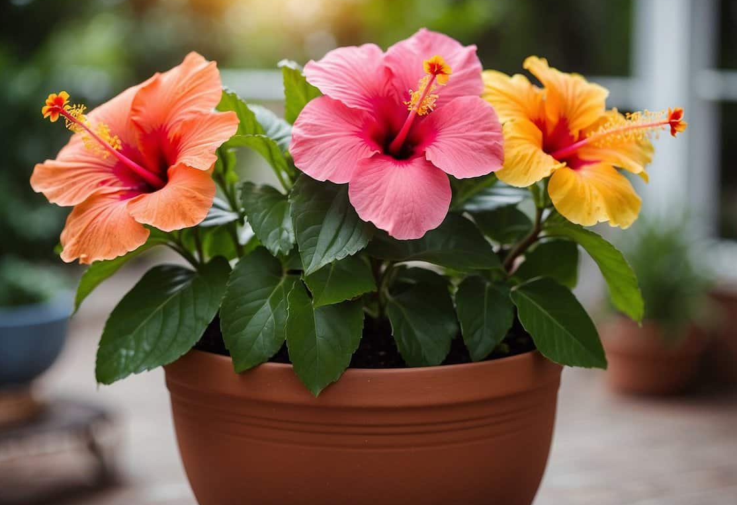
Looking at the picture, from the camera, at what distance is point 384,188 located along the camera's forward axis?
0.62m

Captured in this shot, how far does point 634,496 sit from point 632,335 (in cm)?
105

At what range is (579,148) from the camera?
718mm

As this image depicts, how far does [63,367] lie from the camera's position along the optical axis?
2.84 metres

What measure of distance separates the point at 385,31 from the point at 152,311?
3.64m

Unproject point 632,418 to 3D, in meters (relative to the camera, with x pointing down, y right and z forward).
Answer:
(0.42, 0.67, 2.23)

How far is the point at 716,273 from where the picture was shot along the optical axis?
258 centimetres

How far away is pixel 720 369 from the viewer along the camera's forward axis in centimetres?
260

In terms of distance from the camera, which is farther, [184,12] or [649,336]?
[184,12]

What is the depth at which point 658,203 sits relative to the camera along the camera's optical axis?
2.68 meters

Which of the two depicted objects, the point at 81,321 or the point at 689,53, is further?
the point at 81,321

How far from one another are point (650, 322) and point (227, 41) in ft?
15.6

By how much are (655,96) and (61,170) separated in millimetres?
2505

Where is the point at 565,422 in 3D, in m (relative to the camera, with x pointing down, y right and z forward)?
(0.42, 0.49, 2.16)

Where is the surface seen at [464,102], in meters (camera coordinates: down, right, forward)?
(-0.11, 0.07, 0.67)

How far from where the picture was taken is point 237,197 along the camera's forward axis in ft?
2.82

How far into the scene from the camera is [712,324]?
255cm

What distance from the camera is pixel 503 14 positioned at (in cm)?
441

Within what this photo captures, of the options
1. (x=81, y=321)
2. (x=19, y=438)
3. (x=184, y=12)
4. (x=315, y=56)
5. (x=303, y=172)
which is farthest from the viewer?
(x=184, y=12)

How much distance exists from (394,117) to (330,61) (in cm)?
7

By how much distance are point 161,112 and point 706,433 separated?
1757 mm

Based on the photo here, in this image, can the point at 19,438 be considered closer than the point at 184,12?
Yes

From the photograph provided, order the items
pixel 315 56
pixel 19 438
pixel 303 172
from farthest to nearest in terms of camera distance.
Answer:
1. pixel 315 56
2. pixel 19 438
3. pixel 303 172
